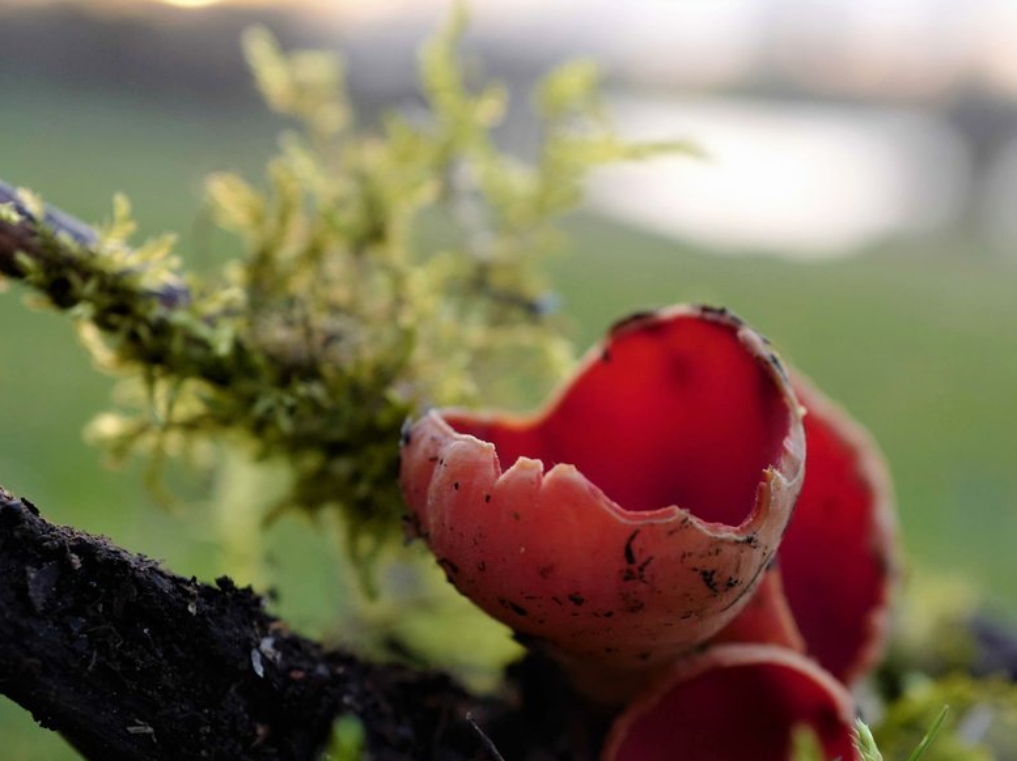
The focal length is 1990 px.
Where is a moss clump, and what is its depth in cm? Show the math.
Pixel: (337, 279)
Edge pixels: (94, 424), (615, 135)
Apparent span = √((615 - 94)² + (424 - 135)²) = 596 px
Physical span ≈ 6.0 cm
Distance = focal length × physical span / apparent span = 1990 × 6.0 / 596 = 20.0 cm
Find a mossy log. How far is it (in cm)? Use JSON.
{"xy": [111, 638], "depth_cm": 15.9}
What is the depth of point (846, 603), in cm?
20.6
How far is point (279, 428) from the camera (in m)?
0.195
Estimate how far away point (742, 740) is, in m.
0.189
